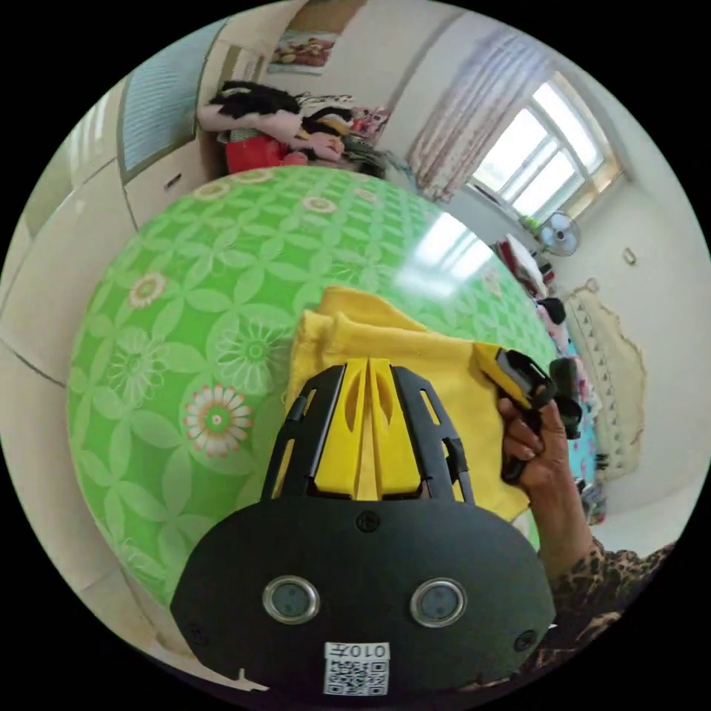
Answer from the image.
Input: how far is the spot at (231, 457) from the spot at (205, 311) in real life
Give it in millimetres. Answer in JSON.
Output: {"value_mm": 166}
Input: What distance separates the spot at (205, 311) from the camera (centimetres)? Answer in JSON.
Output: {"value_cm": 20.3}
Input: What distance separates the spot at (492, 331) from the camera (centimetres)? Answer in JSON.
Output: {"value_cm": 38.8}
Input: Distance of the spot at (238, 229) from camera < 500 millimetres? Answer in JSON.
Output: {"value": true}
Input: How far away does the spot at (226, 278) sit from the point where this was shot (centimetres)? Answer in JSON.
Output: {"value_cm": 22.9}
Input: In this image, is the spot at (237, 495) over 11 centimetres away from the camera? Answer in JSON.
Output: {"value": true}
